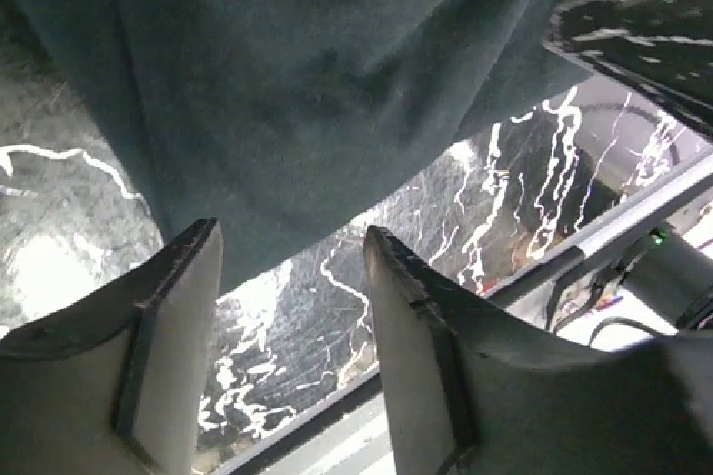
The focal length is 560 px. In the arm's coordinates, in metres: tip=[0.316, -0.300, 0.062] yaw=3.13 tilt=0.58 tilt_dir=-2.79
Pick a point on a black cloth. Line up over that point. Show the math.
Black cloth: at (285, 5)
Where the gripper would land: (250, 186)
Offset right in the image ≈ 0.013 m
Offset up in the image ≈ 0.053 m
Image right, in the arm's axes = (cos(yaw), sin(yaw)) = (cos(3.13), sin(3.13)) = (-1.000, 0.012)
Image up, in the arm's axes = (-sin(yaw), cos(yaw)) = (-0.012, -1.000)
Move = offset right × image right + offset up × image up = 0.013 × (-1.000, 0.012) + 0.053 × (-0.012, -1.000) = (-0.014, -0.053) m
Target = tip + move = (0.316, -0.300) + (-0.014, -0.053) = (0.302, -0.353) m
Length of the move = √((-0.014)² + (-0.053)²) = 0.055 m
Already lined up (within 0.02 m)? 0.055 ≥ 0.02, so no
